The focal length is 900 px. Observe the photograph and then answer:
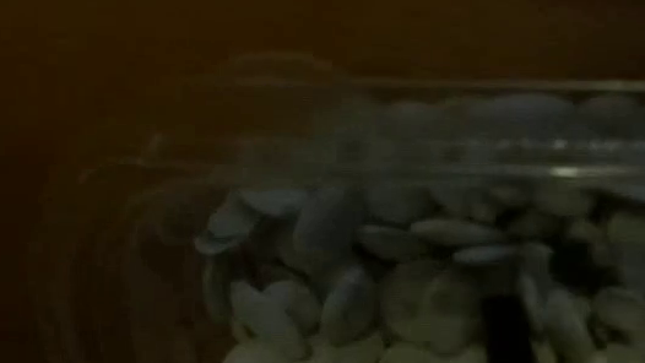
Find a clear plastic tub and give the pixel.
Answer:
(554, 92)

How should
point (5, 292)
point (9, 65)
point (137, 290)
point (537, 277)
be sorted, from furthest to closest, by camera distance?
point (5, 292) > point (9, 65) > point (137, 290) > point (537, 277)

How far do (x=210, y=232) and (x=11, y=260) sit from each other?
0.081m

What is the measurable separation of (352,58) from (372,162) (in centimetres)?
3.0

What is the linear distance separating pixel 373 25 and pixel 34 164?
87 millimetres

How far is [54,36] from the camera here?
0.200 m

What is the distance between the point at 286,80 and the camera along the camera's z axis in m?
0.189

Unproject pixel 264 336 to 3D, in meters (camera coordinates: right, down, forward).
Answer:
(-0.011, 0.030, 0.176)

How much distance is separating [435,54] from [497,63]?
0.012 m

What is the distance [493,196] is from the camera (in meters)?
0.158

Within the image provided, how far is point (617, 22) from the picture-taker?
0.548ft

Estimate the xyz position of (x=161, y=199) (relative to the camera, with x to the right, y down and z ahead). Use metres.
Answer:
(-0.030, 0.004, 0.177)

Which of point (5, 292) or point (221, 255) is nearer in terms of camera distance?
point (221, 255)

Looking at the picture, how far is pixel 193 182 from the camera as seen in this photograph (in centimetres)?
17.4

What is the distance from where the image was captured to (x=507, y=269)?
6.29 inches

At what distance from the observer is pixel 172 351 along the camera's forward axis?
0.191m

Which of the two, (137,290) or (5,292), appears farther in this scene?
(5,292)

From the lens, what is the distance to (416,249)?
16.4cm
